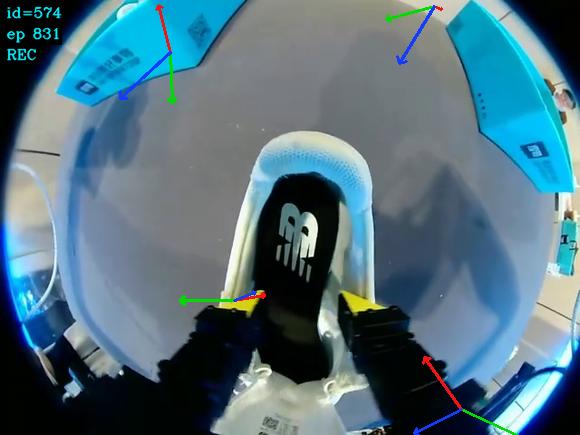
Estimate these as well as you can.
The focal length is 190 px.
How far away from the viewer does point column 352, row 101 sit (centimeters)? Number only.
16.6
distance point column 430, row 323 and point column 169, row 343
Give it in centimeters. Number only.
37.5
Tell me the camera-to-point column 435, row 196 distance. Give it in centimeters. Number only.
17.5
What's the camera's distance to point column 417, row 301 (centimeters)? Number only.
18.6
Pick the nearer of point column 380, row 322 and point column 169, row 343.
point column 380, row 322
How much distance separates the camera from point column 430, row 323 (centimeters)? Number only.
19.0
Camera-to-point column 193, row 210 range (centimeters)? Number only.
17.4
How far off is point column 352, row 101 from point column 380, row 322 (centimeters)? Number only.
19.5
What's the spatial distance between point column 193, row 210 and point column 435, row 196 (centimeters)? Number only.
26.2
